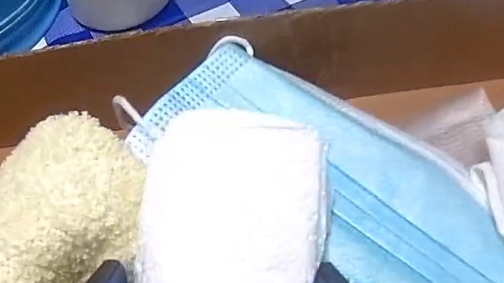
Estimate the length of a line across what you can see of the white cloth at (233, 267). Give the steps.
Physical size ≈ 4.7 cm
Endpoints: (135, 263), (315, 272)
Size in the image = sqrt((315 - 135)^2 + (272 - 263)^2) = 180 px
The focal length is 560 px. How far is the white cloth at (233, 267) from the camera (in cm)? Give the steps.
Depth = focal length * physical size / size in the image = 560 * 4.7 / 180 = 14.6 cm
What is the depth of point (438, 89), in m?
0.28
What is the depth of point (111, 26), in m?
0.33
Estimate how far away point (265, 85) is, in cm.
20.6
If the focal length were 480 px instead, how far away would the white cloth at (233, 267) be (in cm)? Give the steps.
Depth = focal length * physical size / size in the image = 480 * 4.7 / 180 = 12.5 cm
